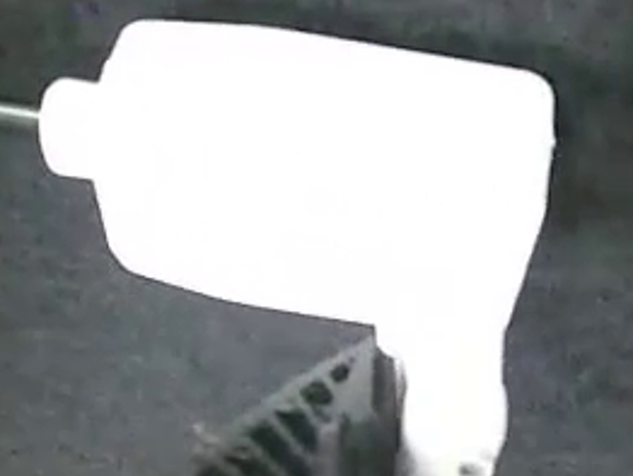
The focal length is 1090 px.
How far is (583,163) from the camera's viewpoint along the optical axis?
132 mm

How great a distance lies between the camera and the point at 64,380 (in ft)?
0.620

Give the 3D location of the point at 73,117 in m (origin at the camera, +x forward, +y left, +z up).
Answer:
(0.129, 0.027, 0.014)

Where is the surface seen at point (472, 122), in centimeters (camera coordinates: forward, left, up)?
(11.6, -1.7, 1.2)

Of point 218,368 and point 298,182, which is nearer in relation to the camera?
point 298,182

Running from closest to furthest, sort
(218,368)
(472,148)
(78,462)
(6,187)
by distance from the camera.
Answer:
(472,148) < (6,187) < (218,368) < (78,462)

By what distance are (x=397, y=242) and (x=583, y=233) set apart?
0.106 ft

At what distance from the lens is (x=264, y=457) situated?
111mm

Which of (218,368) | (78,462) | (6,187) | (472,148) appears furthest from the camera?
(78,462)

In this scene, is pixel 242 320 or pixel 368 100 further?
pixel 242 320

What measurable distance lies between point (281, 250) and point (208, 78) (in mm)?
21

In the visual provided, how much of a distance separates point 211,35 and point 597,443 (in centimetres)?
9.5

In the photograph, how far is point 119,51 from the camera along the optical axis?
12.6 cm

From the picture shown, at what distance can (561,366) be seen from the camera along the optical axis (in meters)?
0.162

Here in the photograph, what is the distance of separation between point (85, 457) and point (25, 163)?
7.4cm

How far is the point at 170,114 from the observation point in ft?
0.401

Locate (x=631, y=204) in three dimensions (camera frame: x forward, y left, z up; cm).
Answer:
(13.5, -4.0, 0.4)

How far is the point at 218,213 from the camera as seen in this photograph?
12.6 centimetres

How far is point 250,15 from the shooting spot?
12.6cm

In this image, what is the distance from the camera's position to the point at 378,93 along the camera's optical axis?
11.8 centimetres

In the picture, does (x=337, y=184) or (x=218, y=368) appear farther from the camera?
(x=218, y=368)
